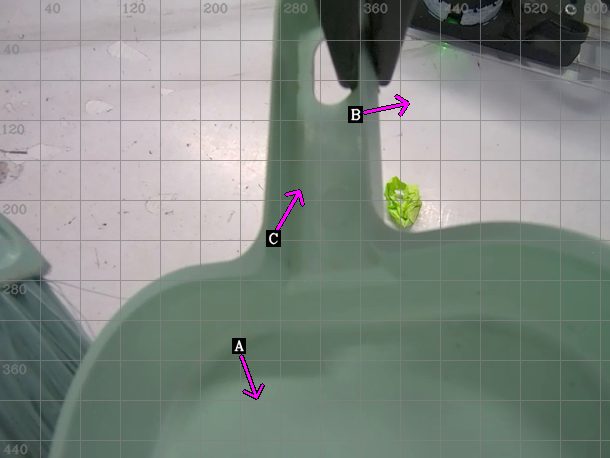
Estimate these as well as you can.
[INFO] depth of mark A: 4 inches
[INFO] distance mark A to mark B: 8 inches
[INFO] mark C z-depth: 3 inches
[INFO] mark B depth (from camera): 9 inches
